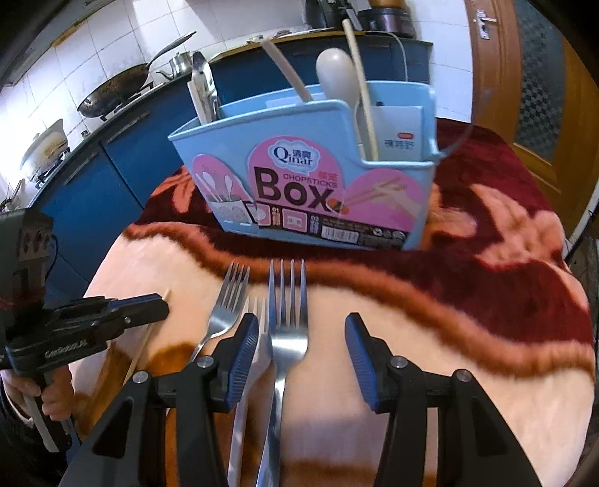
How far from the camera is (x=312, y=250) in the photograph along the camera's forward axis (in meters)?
0.174

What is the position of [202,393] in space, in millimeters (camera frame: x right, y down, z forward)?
(-32, 43, 60)

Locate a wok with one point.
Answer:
(112,90)

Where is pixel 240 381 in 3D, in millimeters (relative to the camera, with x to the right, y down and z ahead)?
(-23, 47, 79)

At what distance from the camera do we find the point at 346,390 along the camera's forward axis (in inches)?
4.26

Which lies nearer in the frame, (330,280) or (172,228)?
(330,280)

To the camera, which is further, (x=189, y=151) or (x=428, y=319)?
(x=189, y=151)

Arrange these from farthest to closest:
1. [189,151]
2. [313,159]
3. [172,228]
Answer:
[172,228]
[189,151]
[313,159]

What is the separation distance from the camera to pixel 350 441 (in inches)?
3.52

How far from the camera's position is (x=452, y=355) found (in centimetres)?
10.2

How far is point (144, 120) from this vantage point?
1.490ft

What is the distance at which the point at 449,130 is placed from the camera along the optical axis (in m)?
0.263

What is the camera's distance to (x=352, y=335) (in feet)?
0.339

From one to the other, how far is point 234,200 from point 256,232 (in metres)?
0.035

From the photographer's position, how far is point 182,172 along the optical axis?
1.144 feet

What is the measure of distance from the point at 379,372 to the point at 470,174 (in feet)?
0.789

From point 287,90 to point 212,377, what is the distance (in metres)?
0.187

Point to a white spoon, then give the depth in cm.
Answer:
(335, 67), 11.4 cm

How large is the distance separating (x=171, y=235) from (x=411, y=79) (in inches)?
53.21
